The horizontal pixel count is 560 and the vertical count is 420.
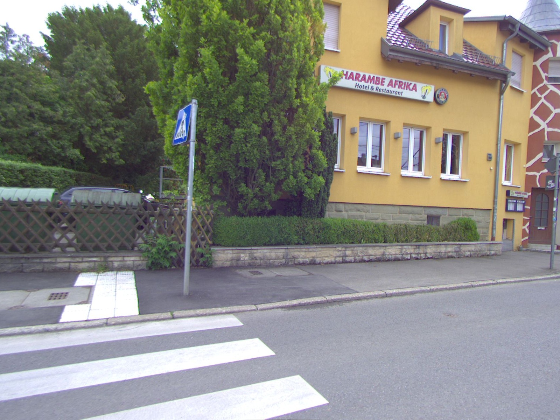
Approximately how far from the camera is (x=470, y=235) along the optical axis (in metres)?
11.5

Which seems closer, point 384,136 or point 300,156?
point 300,156

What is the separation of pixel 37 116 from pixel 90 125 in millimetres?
2547

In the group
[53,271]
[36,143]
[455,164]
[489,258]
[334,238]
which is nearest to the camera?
[53,271]

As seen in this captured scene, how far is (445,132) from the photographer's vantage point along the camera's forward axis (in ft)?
39.2

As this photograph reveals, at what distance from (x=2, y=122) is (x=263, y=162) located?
47.8 feet

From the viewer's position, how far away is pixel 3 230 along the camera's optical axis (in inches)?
237

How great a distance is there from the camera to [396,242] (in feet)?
31.9

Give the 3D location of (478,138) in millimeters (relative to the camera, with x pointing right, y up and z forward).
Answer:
(6967, 2402, 11981)

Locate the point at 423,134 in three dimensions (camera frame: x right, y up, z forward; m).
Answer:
(4.84, 2.44, 11.57)

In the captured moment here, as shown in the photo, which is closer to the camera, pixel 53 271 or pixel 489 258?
pixel 53 271

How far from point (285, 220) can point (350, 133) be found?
378cm

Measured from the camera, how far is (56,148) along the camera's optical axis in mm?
16799

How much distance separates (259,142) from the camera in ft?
23.7

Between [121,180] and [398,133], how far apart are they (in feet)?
57.5

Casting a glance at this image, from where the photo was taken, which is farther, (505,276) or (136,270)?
(505,276)

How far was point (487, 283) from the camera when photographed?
7.35 m

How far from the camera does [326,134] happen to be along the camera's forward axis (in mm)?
8793

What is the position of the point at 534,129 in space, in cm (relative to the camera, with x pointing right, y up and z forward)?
(999, 302, 1335)

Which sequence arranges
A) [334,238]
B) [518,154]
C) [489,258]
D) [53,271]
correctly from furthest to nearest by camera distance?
[518,154] → [489,258] → [334,238] → [53,271]

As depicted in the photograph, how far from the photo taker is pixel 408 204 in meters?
11.3

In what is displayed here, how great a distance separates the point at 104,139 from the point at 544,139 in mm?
21044

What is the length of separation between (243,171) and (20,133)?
1400cm
